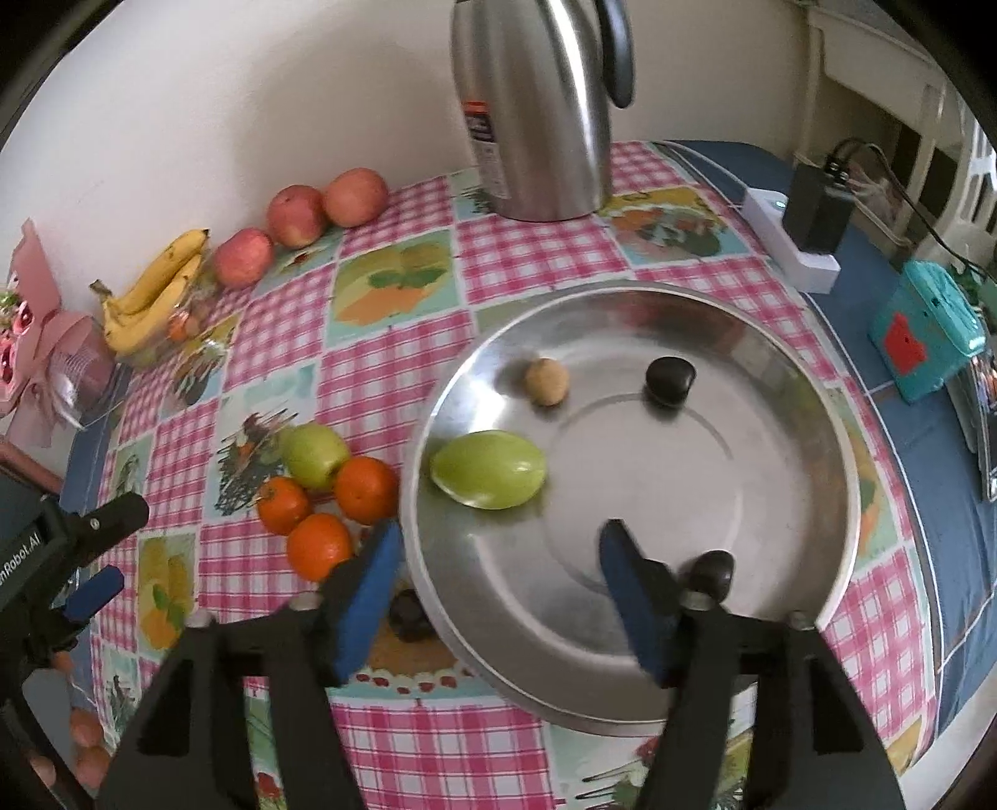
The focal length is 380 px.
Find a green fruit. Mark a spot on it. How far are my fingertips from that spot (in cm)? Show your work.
Where the fingertips would meet: pixel (500, 534), depth ≈ 12.9 cm
Green fruit: pixel (490, 468), depth ≈ 17.3 cm
Ahead = object depth - fingertip depth = 17.3 - 12.9 = 4.4 cm
Right of the fingertips ≈ -0.4 cm
Down from the fingertips ≈ -1.9 cm
Distance = √(ahead² + right² + down²) = √(4.4² + (-0.4)² + (-1.9)²) = 4.8 cm
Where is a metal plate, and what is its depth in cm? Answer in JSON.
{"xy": [749, 471], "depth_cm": 17.8}
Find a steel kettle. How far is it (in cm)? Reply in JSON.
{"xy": [548, 111], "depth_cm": 21.3}
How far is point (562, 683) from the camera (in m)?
0.140
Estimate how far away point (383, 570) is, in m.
0.095
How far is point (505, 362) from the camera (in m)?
0.218
